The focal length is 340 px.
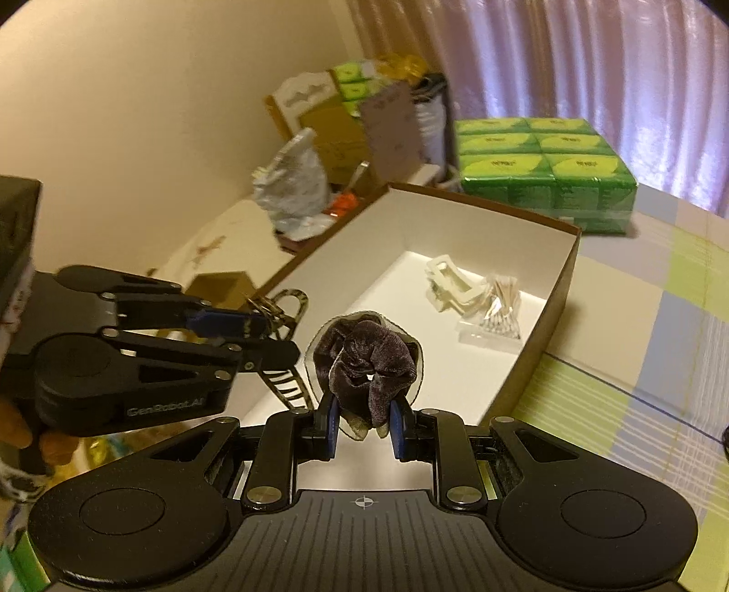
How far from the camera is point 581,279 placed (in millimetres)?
357

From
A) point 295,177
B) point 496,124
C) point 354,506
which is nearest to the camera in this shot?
point 354,506

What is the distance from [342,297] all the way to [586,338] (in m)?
0.287

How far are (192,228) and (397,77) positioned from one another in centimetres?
112.2

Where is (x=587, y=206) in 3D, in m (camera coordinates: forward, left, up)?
(0.365, -0.304, 0.147)

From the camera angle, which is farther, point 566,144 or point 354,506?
point 566,144

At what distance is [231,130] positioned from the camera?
1301mm

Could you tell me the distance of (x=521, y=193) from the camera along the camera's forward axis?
38.4cm

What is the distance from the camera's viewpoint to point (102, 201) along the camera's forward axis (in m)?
1.031

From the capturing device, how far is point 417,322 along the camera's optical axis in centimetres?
39.1

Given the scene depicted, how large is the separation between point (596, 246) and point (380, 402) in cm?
43.4

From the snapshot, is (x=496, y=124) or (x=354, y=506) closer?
(x=354, y=506)

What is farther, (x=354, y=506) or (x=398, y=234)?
(x=398, y=234)

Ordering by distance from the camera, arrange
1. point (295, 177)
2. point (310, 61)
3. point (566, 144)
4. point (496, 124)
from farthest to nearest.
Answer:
point (310, 61) > point (295, 177) > point (496, 124) > point (566, 144)

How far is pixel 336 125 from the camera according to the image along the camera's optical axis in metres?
1.006

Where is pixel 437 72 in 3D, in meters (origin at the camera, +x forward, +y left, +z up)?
(1.283, -0.363, 1.156)

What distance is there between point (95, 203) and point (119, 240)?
202 millimetres

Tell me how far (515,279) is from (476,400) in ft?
0.481

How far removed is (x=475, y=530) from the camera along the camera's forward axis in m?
0.047

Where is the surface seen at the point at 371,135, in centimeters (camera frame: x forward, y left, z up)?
(101.9, -3.8, 60.0)

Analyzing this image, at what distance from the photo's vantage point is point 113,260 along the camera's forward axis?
3.822ft

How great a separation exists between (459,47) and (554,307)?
1504 mm

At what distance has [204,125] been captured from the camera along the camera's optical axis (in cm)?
120.7
